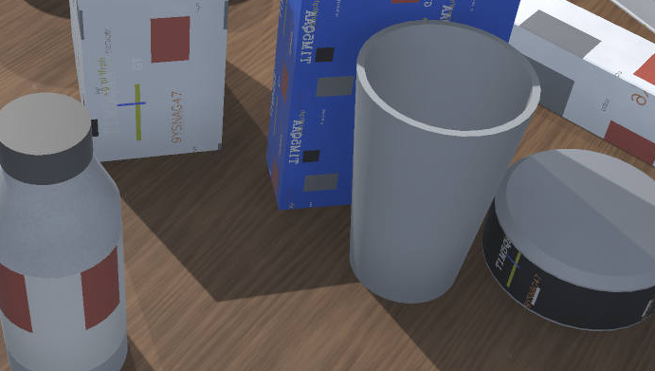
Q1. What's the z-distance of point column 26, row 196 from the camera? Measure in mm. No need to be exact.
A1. 320

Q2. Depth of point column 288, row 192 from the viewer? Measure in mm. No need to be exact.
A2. 461

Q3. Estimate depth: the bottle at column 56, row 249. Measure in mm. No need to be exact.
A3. 327

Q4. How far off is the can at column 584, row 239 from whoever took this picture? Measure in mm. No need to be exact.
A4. 427

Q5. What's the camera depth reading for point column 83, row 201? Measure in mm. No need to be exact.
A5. 327

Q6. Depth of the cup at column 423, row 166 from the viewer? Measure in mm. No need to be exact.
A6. 370

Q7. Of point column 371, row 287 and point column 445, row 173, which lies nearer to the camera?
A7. point column 445, row 173

